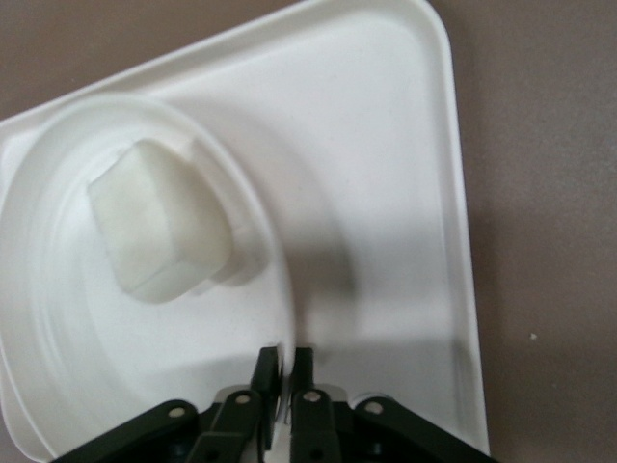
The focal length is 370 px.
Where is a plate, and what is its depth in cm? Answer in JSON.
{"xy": [59, 318], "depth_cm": 22.7}
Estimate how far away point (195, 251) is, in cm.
15.5
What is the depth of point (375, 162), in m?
0.146
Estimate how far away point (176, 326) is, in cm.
19.6
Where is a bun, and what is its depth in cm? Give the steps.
Pixel: (158, 232)
Endpoints: (119, 159), (195, 286)
Size in pixels = √((195 − 119)² + (286 − 159)²) = 148 px
True size ≈ 6.4 cm
Depth = focal length × true size ÷ size in pixels = 370 × 6.4 ÷ 148 = 16.0 cm
